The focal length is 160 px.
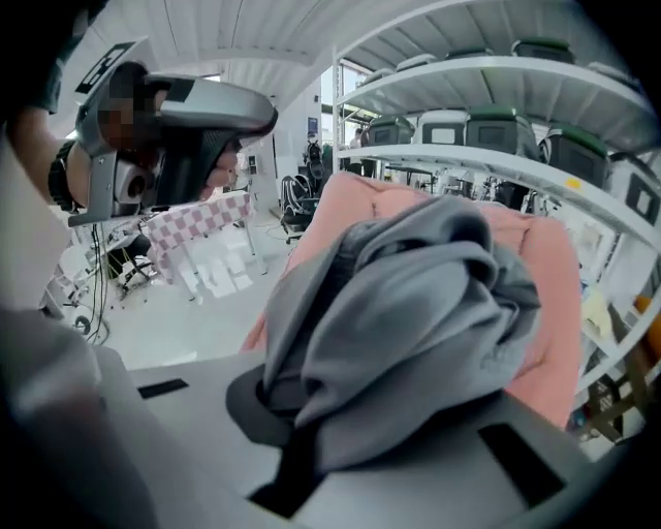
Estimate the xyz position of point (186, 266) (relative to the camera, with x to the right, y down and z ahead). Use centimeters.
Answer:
(-177.9, 5.2, 152.0)

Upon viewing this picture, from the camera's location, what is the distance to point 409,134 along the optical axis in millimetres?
724

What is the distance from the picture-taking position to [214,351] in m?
0.766

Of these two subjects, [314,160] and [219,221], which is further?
[314,160]

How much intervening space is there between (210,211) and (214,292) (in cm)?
74.1

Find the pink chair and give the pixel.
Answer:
(554, 301)

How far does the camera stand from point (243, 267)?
61.24 inches

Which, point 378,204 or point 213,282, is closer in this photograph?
point 378,204

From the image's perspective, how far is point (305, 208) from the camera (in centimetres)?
144.2

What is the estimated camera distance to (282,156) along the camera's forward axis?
3266 millimetres

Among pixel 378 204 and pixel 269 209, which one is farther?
pixel 269 209

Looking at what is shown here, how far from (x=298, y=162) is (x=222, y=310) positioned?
383.5cm

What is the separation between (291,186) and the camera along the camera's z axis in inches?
55.18

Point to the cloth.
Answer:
[413,309]

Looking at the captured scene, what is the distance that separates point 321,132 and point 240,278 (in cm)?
429.9

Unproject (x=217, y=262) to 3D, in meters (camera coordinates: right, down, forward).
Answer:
(-1.356, 0.014, 1.632)

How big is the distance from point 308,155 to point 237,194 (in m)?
3.208

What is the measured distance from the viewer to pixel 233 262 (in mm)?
1629

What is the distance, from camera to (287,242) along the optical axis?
1.984 meters
